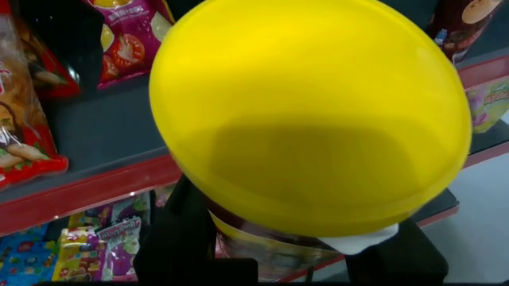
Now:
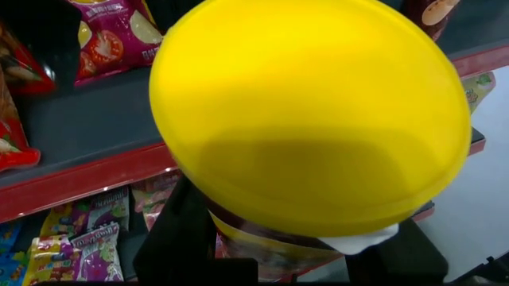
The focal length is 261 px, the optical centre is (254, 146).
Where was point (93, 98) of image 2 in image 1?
[116, 102]
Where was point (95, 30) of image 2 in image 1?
[118, 34]
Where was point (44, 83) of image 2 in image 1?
[69, 86]
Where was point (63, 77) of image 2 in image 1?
[86, 78]
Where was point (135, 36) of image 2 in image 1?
[156, 38]
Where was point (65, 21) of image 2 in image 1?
[88, 23]
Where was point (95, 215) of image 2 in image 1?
[118, 208]
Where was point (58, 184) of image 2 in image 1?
[86, 190]
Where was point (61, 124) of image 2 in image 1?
[87, 129]
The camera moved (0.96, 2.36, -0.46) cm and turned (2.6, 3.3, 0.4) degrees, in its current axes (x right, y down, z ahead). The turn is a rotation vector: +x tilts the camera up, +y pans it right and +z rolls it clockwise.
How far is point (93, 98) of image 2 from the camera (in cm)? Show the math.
Match in image 1: (116, 102)
Lens distortion: small
Without the rotation = (116, 102) rotated by (-2.6, -3.3, -0.4) degrees = (97, 114)
Parallax in y = 114 − 98 = 16 px
Pixels from centre = 114 − 146 = -32 px
Depth = (focal length × move down − pixels from centre × move ahead) / parallax = (261 × 2.36 − (-32) × (-0.46)) / 16 = (615.96 − 14.72) / 16 = 601.24 / 16 = 37.6 cm
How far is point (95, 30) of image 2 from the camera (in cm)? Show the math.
Match in image 1: (118, 34)
Lens distortion: small
Without the rotation = (118, 34) rotated by (-2.6, -3.3, -0.4) degrees = (100, 45)
Parallax in y = 45 − 30 = 15 px
Pixels from centre = 45 − 146 = -101 px
Depth = (focal length × move down − pixels from centre × move ahead) / parallax = (261 × 2.36 − (-101) × (-0.46)) / 15 = (615.96 − 46.46) / 15 = 569.5 / 15 = 38.0 cm
